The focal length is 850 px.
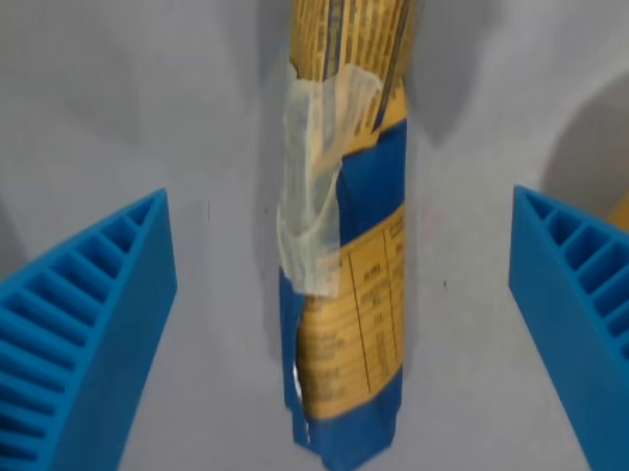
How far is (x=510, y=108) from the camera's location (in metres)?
0.229

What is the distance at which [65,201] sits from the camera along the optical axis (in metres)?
0.244

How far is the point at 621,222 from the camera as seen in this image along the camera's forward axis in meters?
0.234

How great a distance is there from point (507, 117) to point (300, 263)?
0.233 ft

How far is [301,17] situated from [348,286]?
0.221ft

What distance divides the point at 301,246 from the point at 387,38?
54 millimetres

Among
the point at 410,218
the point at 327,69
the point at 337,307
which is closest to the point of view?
the point at 327,69

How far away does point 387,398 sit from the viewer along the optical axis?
0.241m

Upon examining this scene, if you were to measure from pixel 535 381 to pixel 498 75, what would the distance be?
9.8 cm

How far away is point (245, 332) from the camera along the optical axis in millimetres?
260

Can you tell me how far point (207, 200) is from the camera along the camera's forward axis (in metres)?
0.242

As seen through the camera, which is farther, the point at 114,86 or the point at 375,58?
the point at 114,86

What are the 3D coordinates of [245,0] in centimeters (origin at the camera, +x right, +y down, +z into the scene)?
(-1.8, -6.0, 21.9)

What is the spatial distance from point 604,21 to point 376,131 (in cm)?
6.7

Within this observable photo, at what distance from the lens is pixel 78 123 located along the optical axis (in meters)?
0.234

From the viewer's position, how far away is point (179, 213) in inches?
9.61

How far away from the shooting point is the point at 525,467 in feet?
0.915

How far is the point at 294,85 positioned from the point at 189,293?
84 mm

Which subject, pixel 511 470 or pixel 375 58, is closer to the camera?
pixel 375 58

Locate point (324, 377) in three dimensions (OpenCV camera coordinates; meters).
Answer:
(0.003, 0.037, 0.224)

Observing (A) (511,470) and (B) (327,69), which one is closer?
(B) (327,69)

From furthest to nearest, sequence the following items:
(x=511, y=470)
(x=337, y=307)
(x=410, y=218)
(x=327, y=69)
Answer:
1. (x=511, y=470)
2. (x=410, y=218)
3. (x=337, y=307)
4. (x=327, y=69)

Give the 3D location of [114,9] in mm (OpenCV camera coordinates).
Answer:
(-51, -58, 221)
